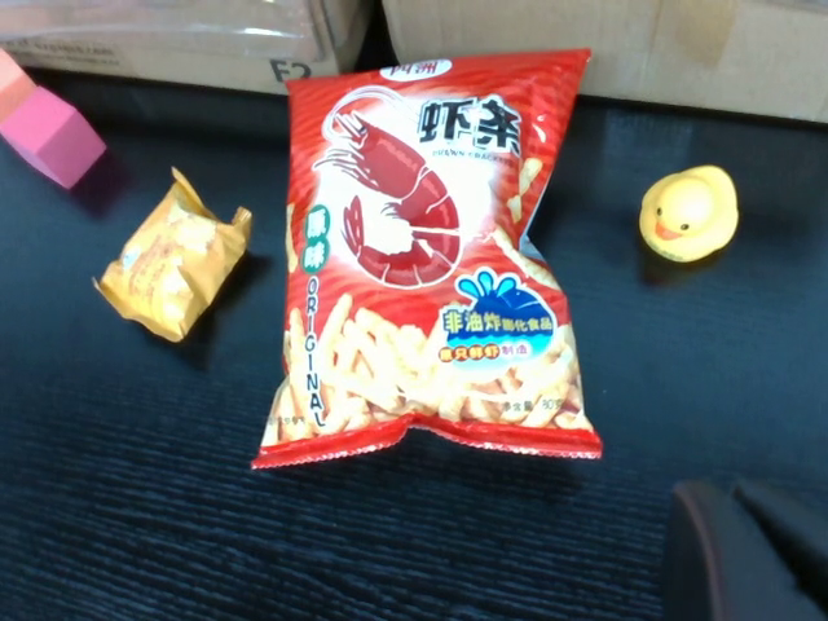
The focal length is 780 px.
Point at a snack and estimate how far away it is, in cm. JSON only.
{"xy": [168, 274], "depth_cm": 41.3}
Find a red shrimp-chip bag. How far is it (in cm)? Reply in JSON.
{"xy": [427, 313], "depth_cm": 34.8}
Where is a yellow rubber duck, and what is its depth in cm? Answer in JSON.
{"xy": [688, 220], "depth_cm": 38.8}
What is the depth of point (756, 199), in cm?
42.9
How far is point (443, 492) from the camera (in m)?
0.378
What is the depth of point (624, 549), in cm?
36.0
